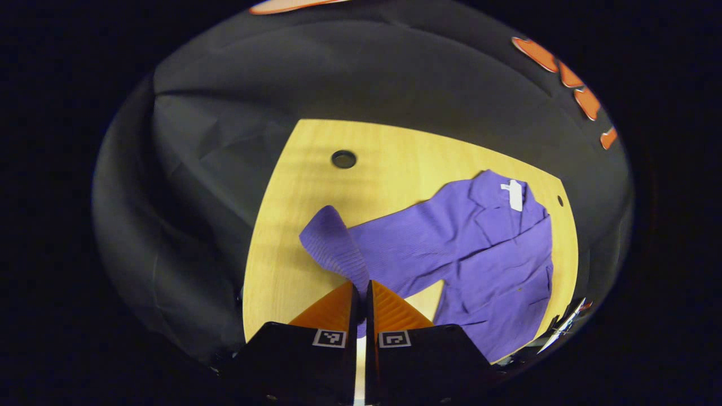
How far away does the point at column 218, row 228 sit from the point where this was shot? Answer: From the lens, the point at column 218, row 228 is about 19.7 inches away.
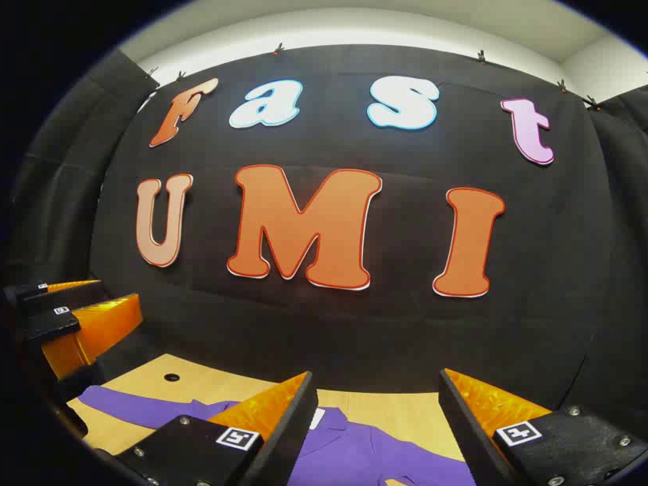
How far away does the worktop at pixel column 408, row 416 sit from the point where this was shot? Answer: From the lens, the worktop at pixel column 408, row 416 is about 19.2 inches away.
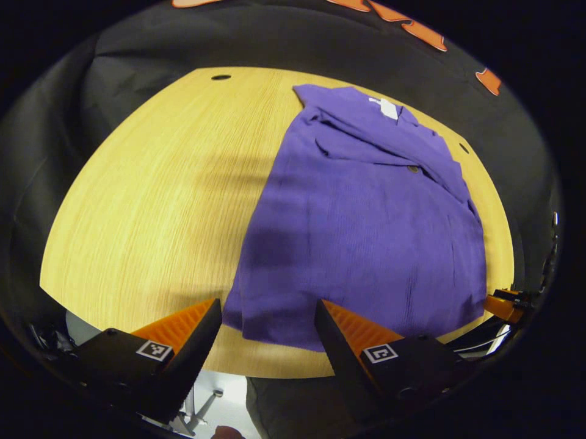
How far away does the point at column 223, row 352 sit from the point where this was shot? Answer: From the lens, the point at column 223, row 352 is about 5.1 inches away.
